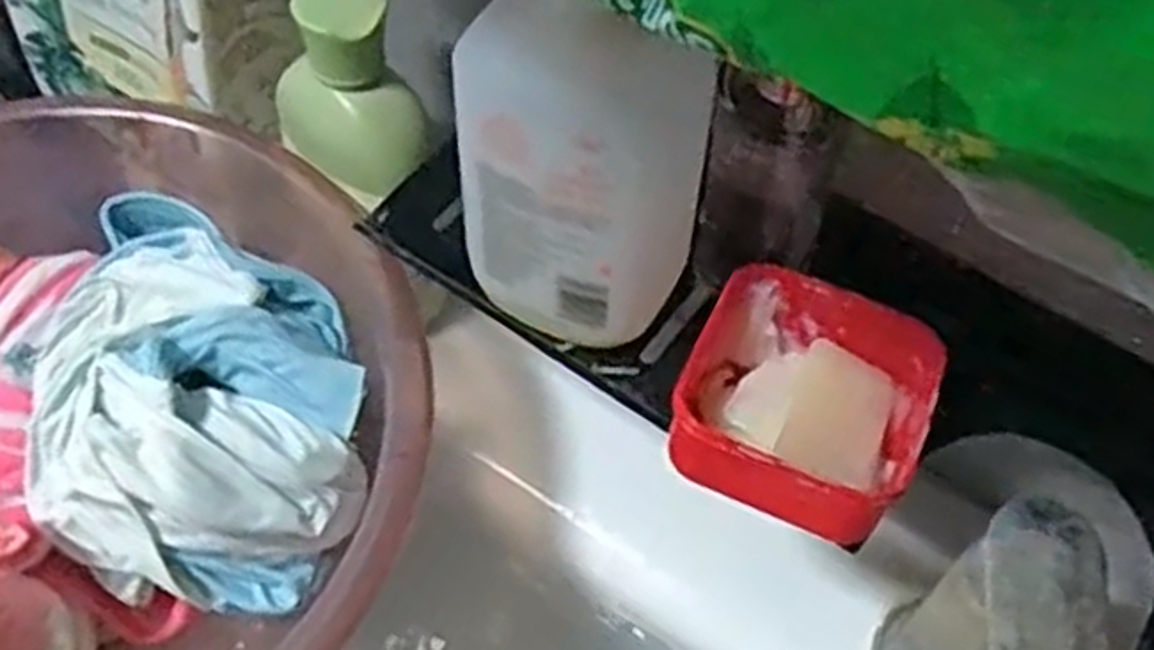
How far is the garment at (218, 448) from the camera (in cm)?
52.8
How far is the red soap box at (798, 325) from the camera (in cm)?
42.7
